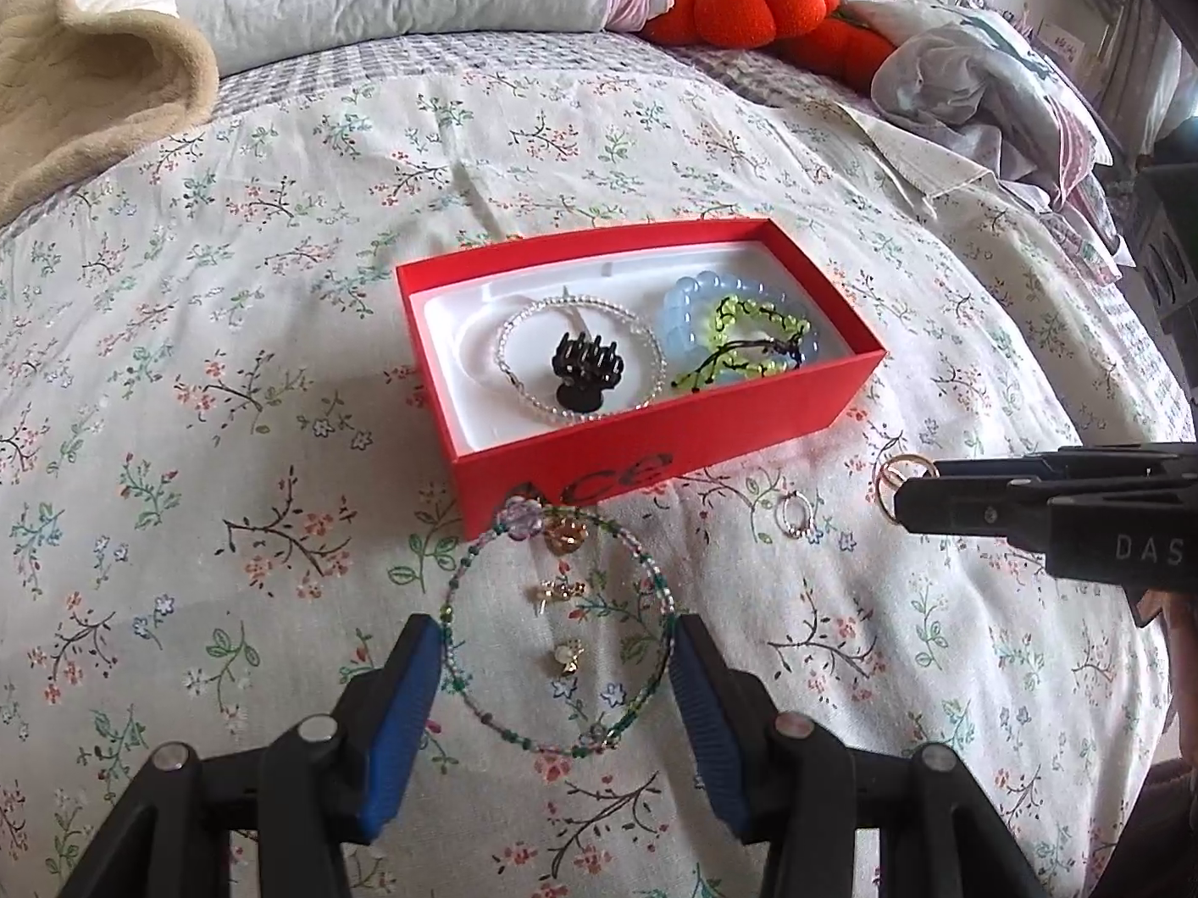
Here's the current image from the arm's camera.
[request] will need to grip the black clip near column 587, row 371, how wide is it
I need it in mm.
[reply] Around 23 mm
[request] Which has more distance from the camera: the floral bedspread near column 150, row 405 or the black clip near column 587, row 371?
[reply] The floral bedspread
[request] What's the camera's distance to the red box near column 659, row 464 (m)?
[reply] Around 0.190 m
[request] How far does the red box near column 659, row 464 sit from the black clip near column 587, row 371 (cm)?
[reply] Around 4.6 cm
